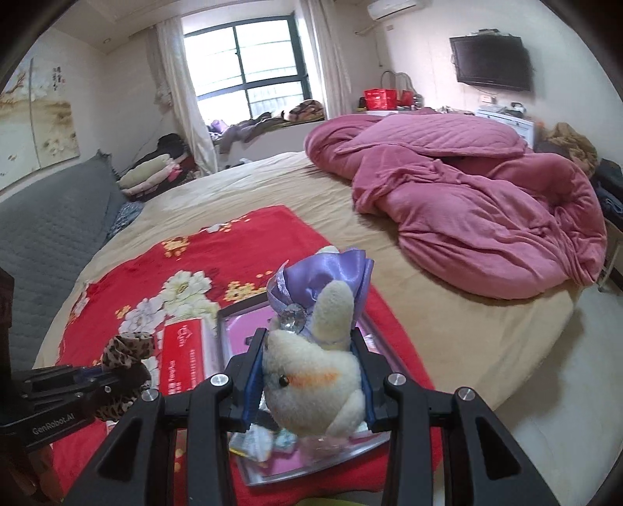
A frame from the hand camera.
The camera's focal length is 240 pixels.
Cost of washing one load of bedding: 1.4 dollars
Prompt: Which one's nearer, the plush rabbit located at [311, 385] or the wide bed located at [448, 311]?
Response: the plush rabbit

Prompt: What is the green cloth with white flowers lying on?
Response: The cloth with white flowers is actually red, not green, and it lies on the bed.

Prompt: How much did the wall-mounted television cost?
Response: The photo can't tell me what the television cost.

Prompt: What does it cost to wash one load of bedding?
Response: 1.4 dollars

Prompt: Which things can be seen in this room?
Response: Bed, quilt, plush toy, tray, red cloth, television, window, curtains, clothes

